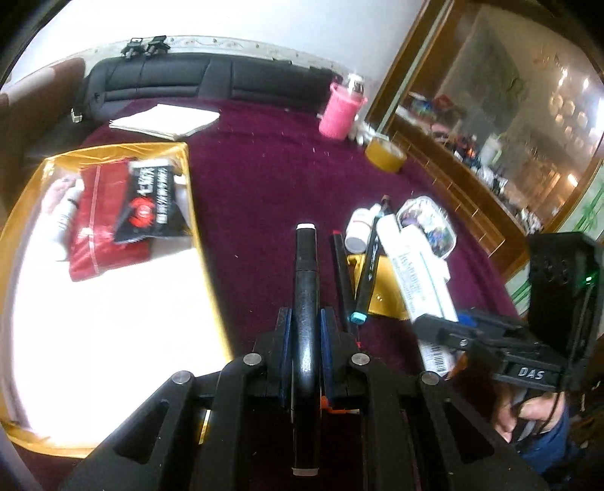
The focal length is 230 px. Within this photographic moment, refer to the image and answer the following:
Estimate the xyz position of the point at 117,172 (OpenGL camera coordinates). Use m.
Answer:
(-0.220, 0.099, -0.194)

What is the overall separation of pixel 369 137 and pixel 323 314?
0.632m

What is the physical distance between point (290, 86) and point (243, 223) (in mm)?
1418

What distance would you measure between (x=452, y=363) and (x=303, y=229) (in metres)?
0.155

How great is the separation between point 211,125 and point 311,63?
145.1cm

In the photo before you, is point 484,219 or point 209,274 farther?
point 484,219

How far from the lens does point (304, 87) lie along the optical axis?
123.9 centimetres

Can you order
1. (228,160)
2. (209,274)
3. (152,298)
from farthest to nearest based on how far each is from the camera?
(228,160), (209,274), (152,298)

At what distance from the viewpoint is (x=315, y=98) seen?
1312mm

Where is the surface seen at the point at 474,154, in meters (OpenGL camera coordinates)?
(0.918, 0.543, -0.902)

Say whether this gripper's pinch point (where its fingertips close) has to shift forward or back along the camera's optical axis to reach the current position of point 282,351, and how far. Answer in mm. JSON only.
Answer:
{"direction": "back", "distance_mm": 42}

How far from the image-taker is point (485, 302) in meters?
0.333

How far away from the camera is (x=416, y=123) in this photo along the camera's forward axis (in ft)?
3.714

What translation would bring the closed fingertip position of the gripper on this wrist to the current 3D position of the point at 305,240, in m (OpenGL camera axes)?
(0.002, 0.045, -0.013)

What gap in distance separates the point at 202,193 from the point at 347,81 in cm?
46.0

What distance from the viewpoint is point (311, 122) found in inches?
23.30

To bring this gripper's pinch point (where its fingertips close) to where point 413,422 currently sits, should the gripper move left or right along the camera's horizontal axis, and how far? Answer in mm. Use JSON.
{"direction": "right", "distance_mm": 39}

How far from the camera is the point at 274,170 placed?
0.350 meters

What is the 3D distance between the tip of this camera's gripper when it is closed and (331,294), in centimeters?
10.9

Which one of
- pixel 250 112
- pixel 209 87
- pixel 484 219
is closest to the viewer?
pixel 250 112

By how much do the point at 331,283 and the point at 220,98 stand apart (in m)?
1.356

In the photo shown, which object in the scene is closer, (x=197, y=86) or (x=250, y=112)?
(x=250, y=112)

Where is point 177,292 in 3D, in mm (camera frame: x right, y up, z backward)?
(-106, -31, -175)

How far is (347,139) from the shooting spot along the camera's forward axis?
59.3cm

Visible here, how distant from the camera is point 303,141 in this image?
1.562 feet

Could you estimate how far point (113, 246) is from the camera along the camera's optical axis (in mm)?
152

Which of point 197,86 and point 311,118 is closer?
point 311,118
